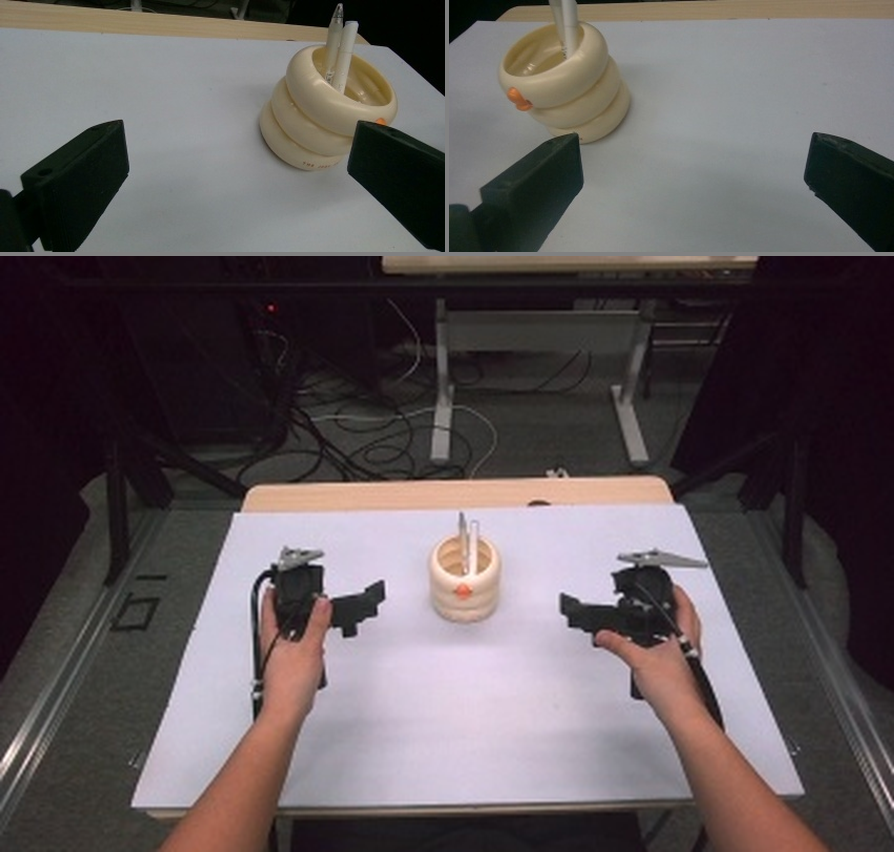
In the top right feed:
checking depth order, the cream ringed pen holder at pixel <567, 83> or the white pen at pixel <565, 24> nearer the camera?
the cream ringed pen holder
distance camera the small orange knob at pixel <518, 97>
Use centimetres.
18.4 cm
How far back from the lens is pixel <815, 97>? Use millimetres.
237 mm
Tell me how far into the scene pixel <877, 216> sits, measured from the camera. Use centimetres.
6.3 cm
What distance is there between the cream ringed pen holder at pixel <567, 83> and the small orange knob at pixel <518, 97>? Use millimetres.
41 mm
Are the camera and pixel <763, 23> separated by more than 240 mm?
yes
